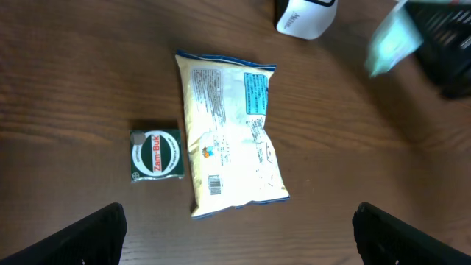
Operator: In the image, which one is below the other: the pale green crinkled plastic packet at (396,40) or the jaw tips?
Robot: The jaw tips appear below the pale green crinkled plastic packet at (396,40) in the image.
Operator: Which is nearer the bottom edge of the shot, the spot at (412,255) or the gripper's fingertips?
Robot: The spot at (412,255) is nearer the bottom of the shot than the gripper's fingertips.
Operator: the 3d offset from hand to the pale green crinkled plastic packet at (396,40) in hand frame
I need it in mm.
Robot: Getting the fingertips onto the pale green crinkled plastic packet at (396,40) requires moving 151 mm right, 52 mm up and 170 mm forward.
